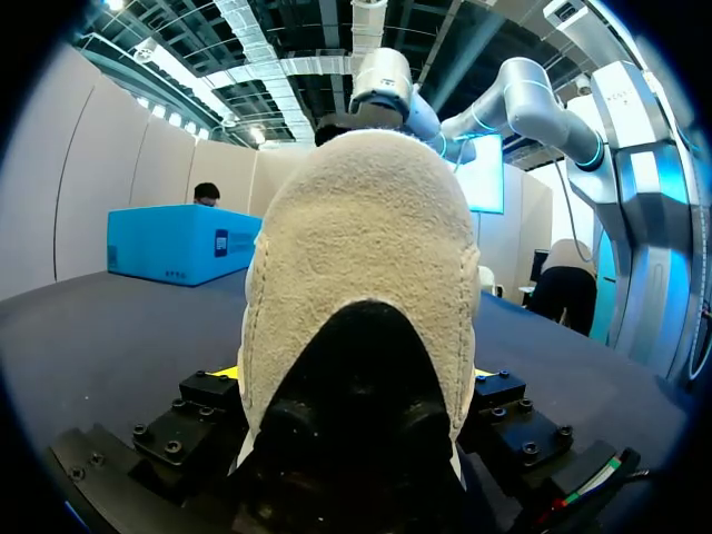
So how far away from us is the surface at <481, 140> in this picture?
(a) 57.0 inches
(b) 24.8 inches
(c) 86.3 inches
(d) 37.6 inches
(a) 57.0 inches
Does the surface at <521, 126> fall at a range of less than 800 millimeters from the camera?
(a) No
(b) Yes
(b) Yes
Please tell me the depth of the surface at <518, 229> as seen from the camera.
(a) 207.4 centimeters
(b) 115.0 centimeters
(a) 207.4 centimeters
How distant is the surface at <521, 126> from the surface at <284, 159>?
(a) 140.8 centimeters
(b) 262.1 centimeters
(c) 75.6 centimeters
(b) 262.1 centimeters
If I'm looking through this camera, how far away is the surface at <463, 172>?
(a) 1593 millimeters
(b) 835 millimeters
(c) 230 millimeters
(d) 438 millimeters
(a) 1593 millimeters
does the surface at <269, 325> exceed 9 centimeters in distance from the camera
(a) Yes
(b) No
(b) No
